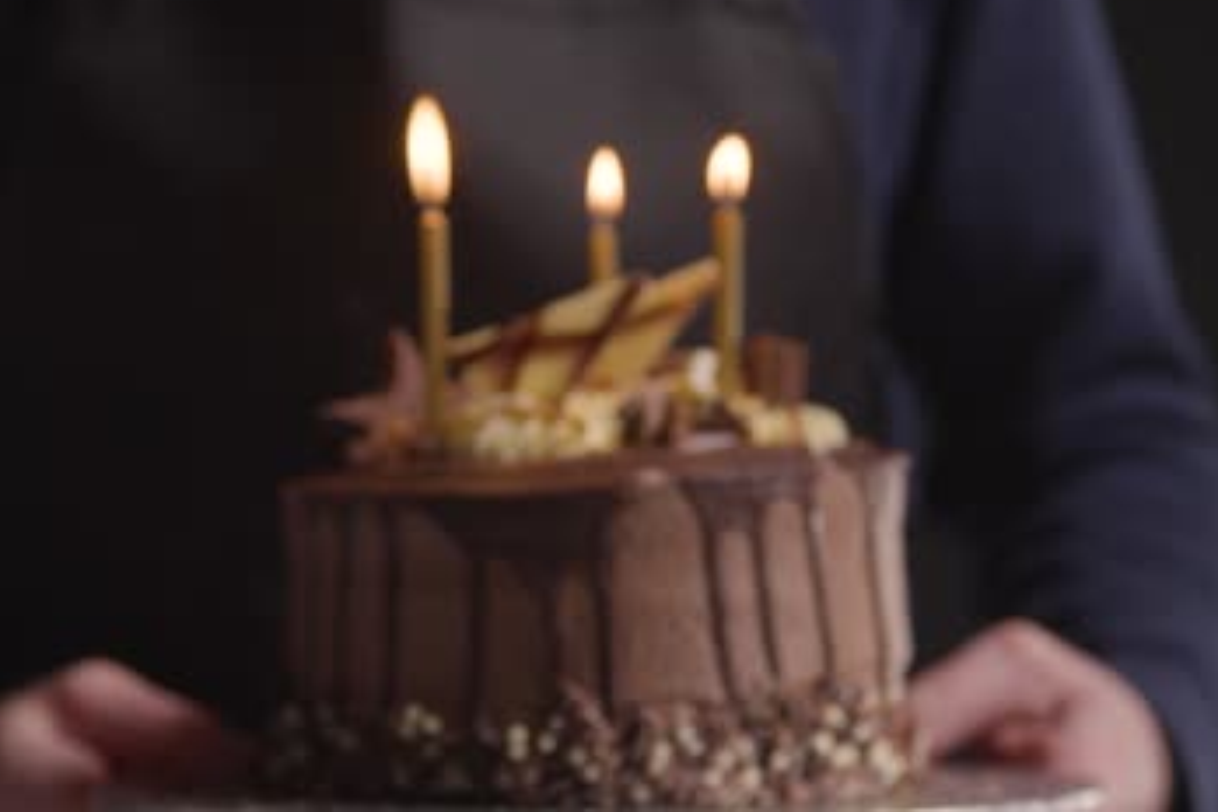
The range from the camera to the gold chocolate shard near (586, 337) is 1.26 m.
Looking at the spot at (932, 1) and the lit candle near (432, 246), the camera sits closer to the lit candle near (432, 246).
Looking at the candle flame near (428, 152) and the spot at (1111, 222), what sits nearer the lens is the candle flame near (428, 152).
The spot at (208, 484) appears at a camera distance of 1.49 m.
The spot at (866, 176) sits 1.60 m from the camera.
